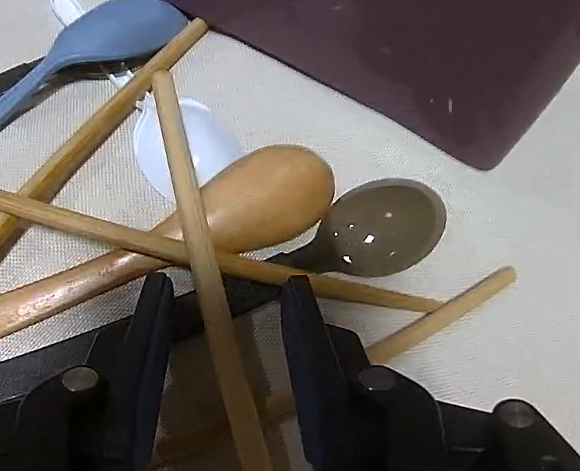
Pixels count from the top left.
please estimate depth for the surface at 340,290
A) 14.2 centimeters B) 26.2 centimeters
A) 14.2 centimeters
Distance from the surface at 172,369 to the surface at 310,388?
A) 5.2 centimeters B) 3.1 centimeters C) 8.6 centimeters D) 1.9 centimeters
A) 5.2 centimeters
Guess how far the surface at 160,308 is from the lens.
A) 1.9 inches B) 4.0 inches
B) 4.0 inches
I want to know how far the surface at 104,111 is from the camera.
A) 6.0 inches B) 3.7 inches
A) 6.0 inches
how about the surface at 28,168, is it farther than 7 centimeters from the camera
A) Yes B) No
A) Yes
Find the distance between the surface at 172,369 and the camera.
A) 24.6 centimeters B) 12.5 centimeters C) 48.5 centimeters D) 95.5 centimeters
B) 12.5 centimeters
